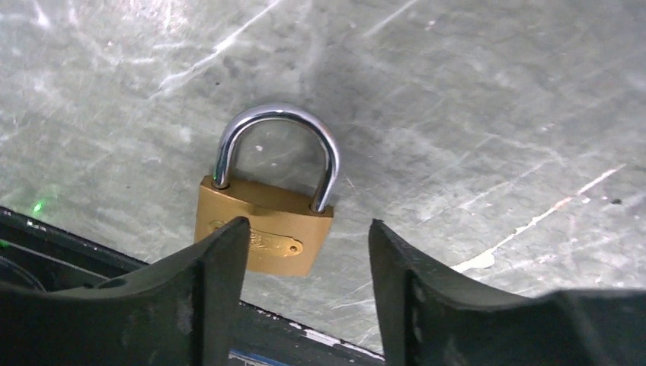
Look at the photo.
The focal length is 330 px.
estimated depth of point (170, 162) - 6.4 inches
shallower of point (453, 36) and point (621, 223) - Point (453, 36)
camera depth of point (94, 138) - 6.1 inches
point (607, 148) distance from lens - 6.1 inches
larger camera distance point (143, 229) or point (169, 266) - Point (143, 229)
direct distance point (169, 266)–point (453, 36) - 5.0 inches
